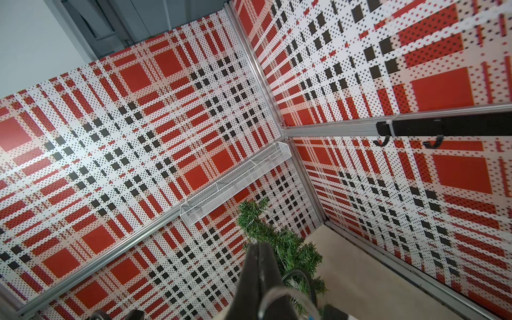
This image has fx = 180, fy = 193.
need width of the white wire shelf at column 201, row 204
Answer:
3.5 inches
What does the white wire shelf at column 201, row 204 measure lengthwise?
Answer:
17.9 inches
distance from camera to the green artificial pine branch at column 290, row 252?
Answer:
17.1 inches
